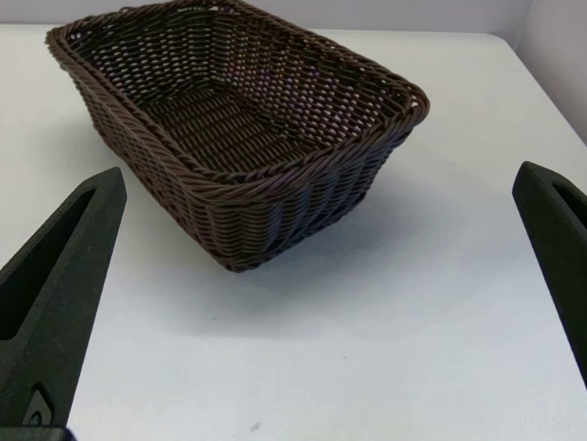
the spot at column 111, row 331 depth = 30.4 centimetres.
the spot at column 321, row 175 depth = 28.9 centimetres.
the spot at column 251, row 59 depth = 47.4 centimetres.
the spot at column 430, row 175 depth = 43.6 centimetres.
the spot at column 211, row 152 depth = 42.7 centimetres.
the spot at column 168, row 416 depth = 26.7 centimetres.
